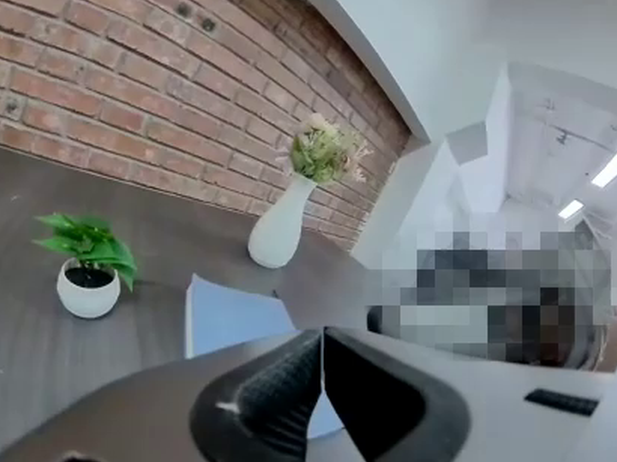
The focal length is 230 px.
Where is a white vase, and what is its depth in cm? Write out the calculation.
Position in the image: (276, 235)
Endpoints: (263, 213), (300, 228)
Size in pixels = √((300 − 263)² + (228 − 213)²) = 40 px
True size ≈ 8.2 cm
Distance = focal length × true size / size in pixels = 230 × 8.2 / 40 = 47.1 cm
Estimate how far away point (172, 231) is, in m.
0.406
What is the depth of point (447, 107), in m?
1.076
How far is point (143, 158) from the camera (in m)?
0.484
